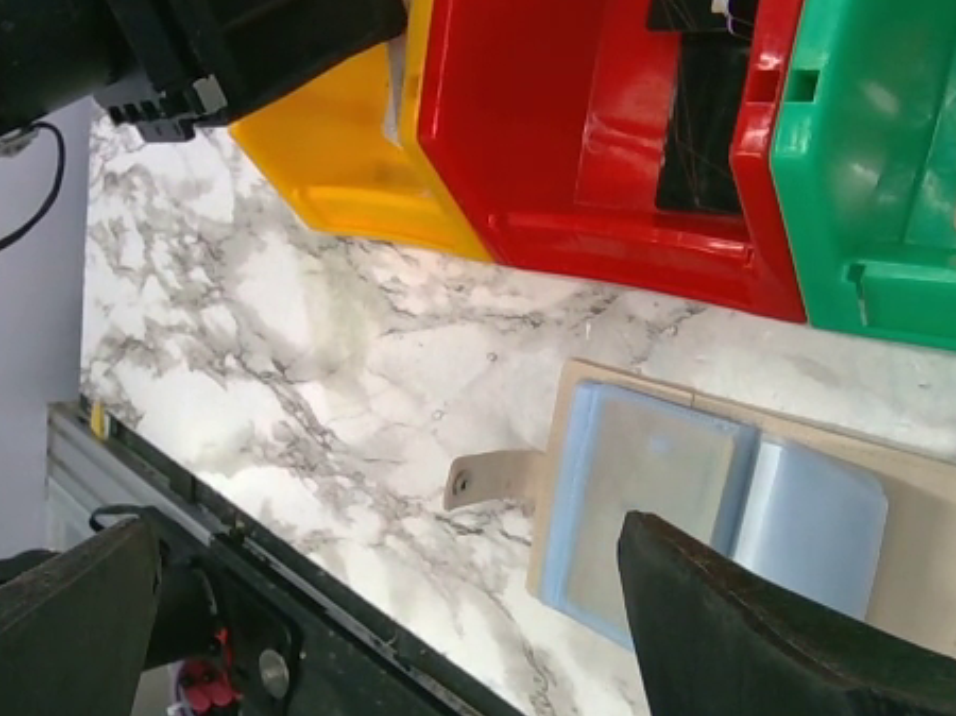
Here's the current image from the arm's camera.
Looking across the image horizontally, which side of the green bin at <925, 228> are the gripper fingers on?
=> Left
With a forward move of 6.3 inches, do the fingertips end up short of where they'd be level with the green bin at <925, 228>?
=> No
